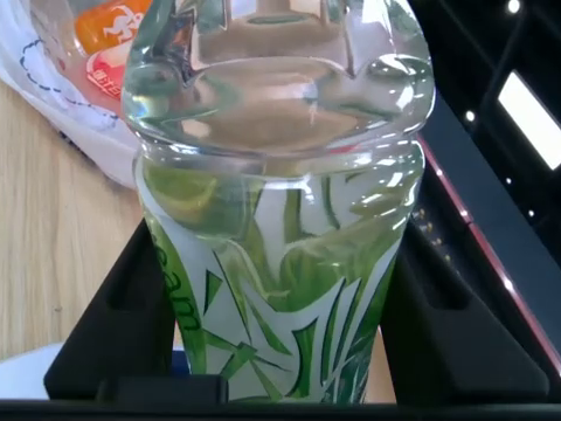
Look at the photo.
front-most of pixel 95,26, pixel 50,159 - Pixel 50,159
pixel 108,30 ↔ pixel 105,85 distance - 10.7 cm
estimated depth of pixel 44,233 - 23.7 cm
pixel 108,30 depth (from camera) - 36.3 cm
